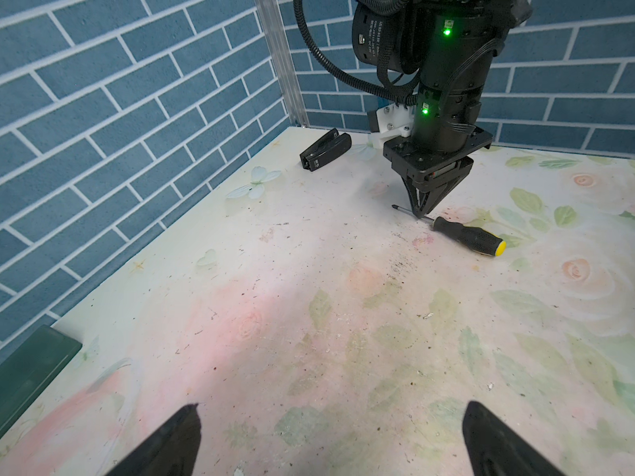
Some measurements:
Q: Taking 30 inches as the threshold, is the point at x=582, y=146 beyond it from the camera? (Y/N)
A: N
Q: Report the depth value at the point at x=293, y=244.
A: about 15.5 inches
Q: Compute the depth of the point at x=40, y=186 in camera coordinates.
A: about 16.1 inches
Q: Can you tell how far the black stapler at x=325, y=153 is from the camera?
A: about 20.0 inches
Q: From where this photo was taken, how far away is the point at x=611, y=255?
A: about 10.3 inches
